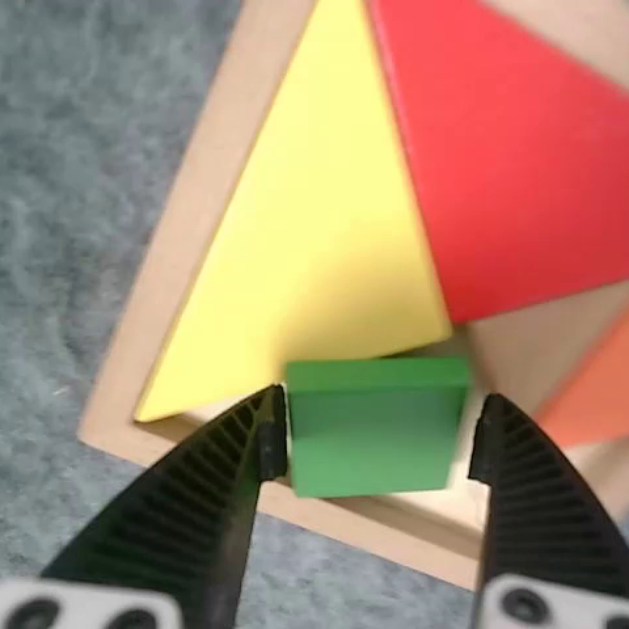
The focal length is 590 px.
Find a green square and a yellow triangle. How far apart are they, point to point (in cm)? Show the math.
Green square: at (375, 439), depth ≈ 13.0 cm
Yellow triangle: at (317, 250), depth ≈ 11.8 cm
Offset across the image ≈ 4.2 cm
Depth offset = 13.0 - 11.8 = 1.2 cm
Straight-line distance = √(offset across the image² + depth offset²) = √(4.2² + 1.2²) = 4.4 cm
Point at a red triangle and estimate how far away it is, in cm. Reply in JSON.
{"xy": [539, 146], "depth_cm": 11.0}
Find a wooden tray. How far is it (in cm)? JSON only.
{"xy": [195, 223], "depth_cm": 11.4}
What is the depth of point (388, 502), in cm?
15.0
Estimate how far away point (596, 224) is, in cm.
11.6
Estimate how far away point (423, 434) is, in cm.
13.0
